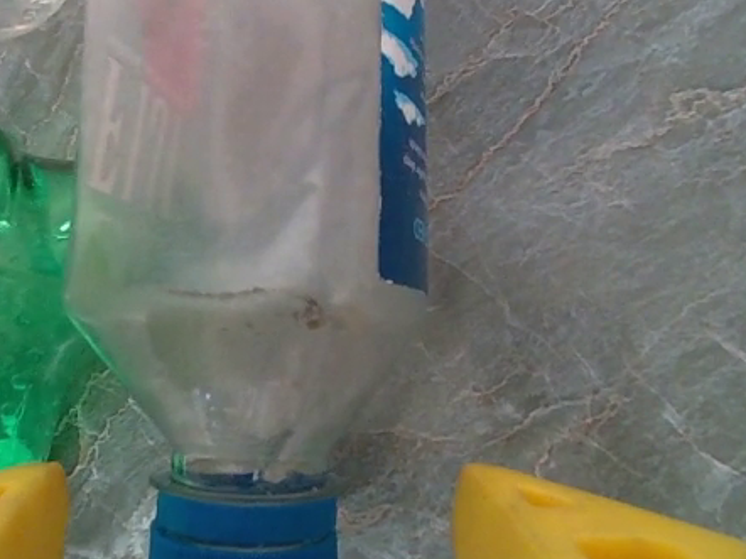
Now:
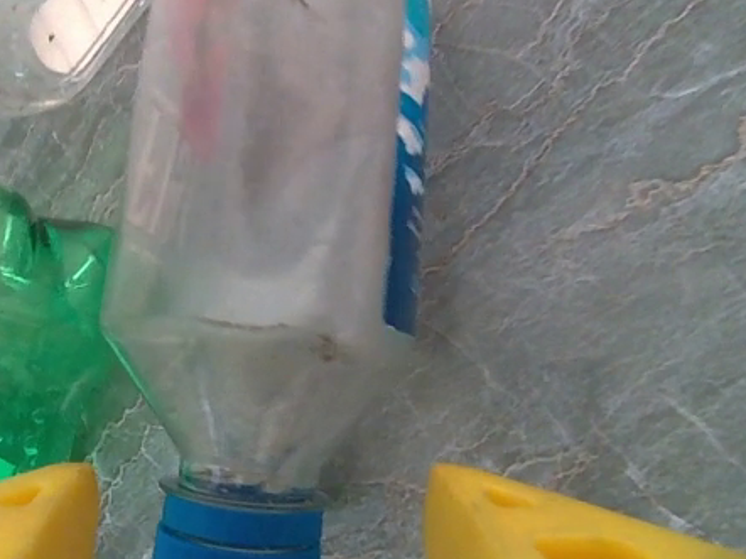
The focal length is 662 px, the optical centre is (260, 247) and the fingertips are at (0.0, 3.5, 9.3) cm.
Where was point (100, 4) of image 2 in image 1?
out of view
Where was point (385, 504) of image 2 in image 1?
[394, 454]
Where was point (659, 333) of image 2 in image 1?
[703, 261]
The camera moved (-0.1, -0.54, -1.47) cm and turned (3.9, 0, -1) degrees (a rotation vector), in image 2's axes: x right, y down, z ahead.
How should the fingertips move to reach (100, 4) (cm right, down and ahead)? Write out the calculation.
Match in image 1: out of view, so can't triangulate
Estimated depth ≈ 17.7 cm
Right of the camera = (x − centre x) × depth ÷ focal length = (100 − 260) × 17.7 ÷ 662 = -4.3 cm
Down from the camera = (y − centre y) × depth ÷ focal length = (4 − 247) × 17.7 ÷ 662 = -6.5 cm
Offset = (right, down, depth) − fingertips = (-4.3, -6.5, 17.7) − (0.0, 3.5, 9.3) = (-4.3, -10.0, 8.4) cm
Is that point where the fingertips would close? no
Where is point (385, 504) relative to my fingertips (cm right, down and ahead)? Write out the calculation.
Match in image 1: (394, 454)
Lens distortion: small
With the camera's turn undone = (394, 454) rotated by (-3.9, 0, 1) degrees = (393, 507)
Shift in x = 393 − 385 = 8 px, too small to triangulate
Estimated depth ≈ 14.0 cm
Right of the camera = (x − centre x) × depth ÷ focal length = (385 − 260) × 14.0 ÷ 662 = 2.6 cm
Down from the camera = (y − centre y) × depth ÷ focal length = (504 − 247) × 14.0 ÷ 662 = 5.4 cm
Offset = (right, down, depth) − fingertips = (2.6, 5.4, 14.0) − (0.0, 3.5, 9.3) = (2.6, 1.9, 4.7) cm
Is that point where the fingertips would close? no
